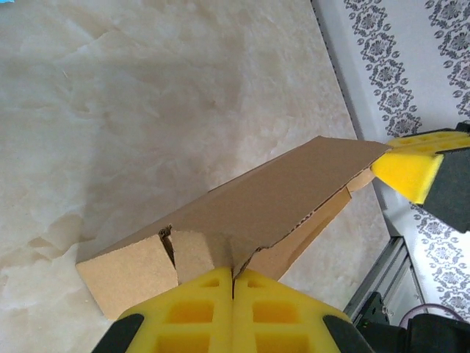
Straight-line range from the fingertips to the box at 257,220: 2cm.
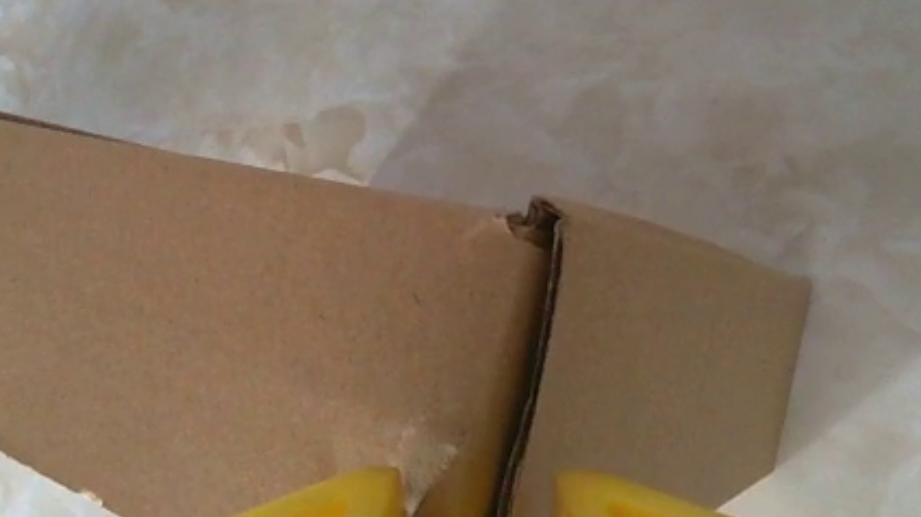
Straight-line range from the fingertips to the cardboard box at 194,337: 5cm.
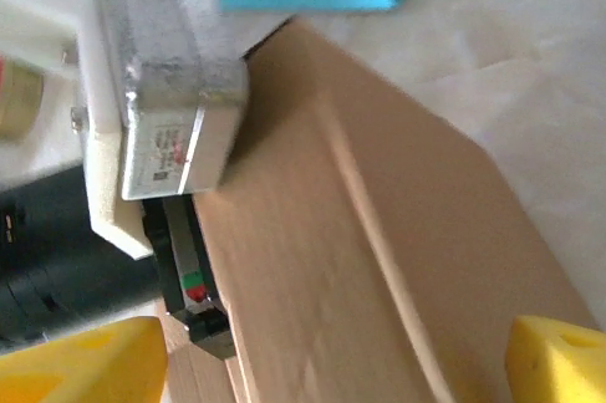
Straight-line range from the fingertips to the cardboard box at 378,256: 2cm.
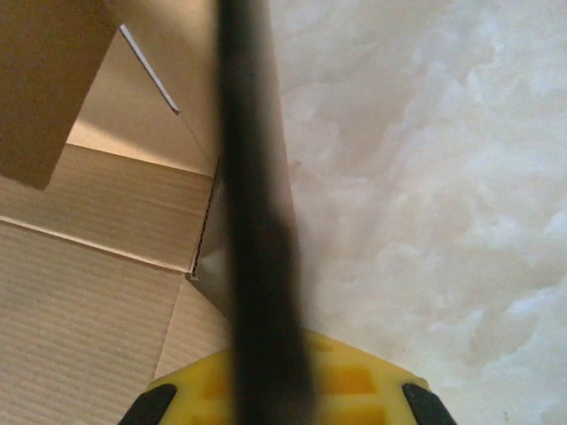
Straight-line range from the fingertips to the cardboard box at 107,167: 15cm.
